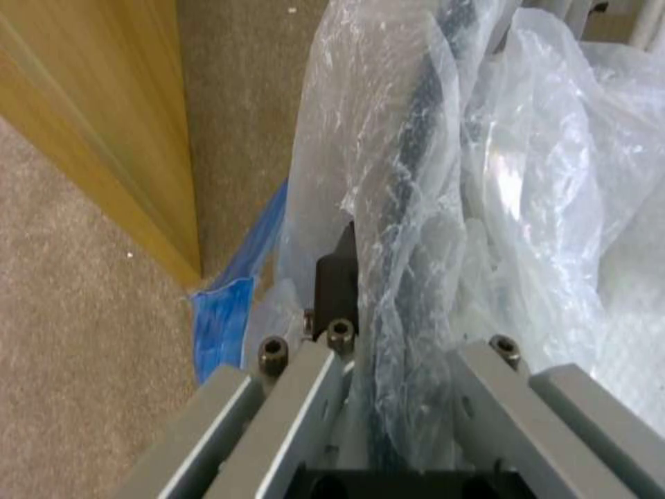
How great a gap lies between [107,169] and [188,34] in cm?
44.7

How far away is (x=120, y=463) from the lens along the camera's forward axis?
1.272 ft

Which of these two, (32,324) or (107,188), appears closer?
(107,188)

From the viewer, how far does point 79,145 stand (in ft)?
0.660

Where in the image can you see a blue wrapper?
[226, 312]

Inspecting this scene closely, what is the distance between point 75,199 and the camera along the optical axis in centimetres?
46.1

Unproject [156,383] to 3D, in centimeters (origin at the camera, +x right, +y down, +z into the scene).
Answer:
(-21.7, 12.3, 41.8)

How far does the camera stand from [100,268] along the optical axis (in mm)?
441

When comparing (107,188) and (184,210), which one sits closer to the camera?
(107,188)

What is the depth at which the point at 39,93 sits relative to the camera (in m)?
0.172

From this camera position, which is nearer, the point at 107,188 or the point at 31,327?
the point at 107,188

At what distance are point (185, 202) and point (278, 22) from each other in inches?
13.68

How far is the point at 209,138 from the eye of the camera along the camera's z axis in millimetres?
523

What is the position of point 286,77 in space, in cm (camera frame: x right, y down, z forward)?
(-7.5, -22.2, 57.2)

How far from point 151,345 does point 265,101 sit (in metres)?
0.327

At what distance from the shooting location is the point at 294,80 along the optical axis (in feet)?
1.868

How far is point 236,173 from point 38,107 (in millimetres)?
337

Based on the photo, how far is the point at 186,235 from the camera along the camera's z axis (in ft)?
1.270
